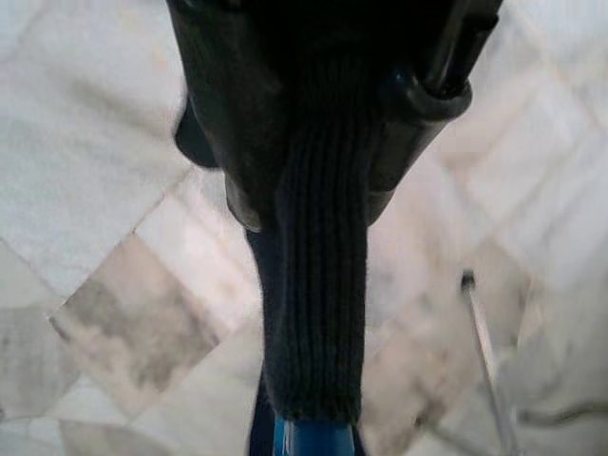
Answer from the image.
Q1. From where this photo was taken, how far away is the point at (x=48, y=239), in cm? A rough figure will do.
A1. approx. 71 cm

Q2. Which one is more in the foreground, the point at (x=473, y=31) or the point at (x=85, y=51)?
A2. the point at (x=473, y=31)

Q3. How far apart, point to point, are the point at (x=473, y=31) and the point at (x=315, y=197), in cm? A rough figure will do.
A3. approx. 4 cm

